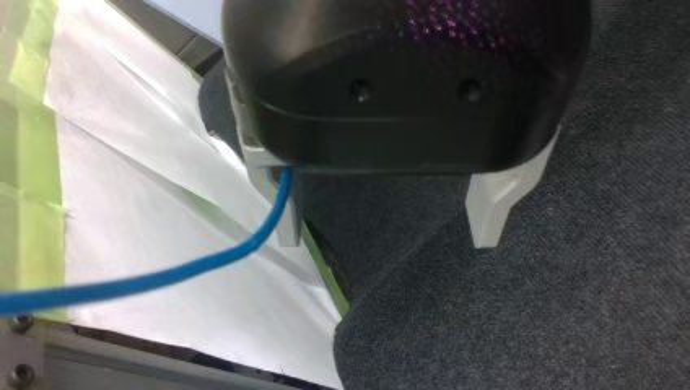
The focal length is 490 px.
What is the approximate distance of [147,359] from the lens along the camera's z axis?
0.292m

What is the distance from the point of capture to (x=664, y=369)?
0.372 meters

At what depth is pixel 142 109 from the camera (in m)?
0.578

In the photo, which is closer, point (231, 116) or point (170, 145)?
point (170, 145)

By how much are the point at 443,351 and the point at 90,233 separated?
12.29 inches

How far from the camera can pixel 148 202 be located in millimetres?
419

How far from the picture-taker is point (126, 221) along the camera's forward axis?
0.368 m

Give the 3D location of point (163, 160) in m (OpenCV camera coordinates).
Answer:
(-0.194, -0.052, 0.514)

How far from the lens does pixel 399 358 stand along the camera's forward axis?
482 millimetres

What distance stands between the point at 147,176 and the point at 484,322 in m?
0.335

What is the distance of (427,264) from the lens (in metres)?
0.527

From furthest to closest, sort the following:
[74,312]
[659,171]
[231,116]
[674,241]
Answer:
[231,116], [659,171], [674,241], [74,312]

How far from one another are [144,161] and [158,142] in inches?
3.16

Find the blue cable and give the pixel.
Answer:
(161,281)

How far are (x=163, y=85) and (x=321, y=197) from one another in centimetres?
28.3

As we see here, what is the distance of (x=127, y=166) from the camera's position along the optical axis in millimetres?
434

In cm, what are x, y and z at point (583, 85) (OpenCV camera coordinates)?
(23.2, -12.5, 49.6)

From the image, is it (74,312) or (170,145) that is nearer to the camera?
(74,312)
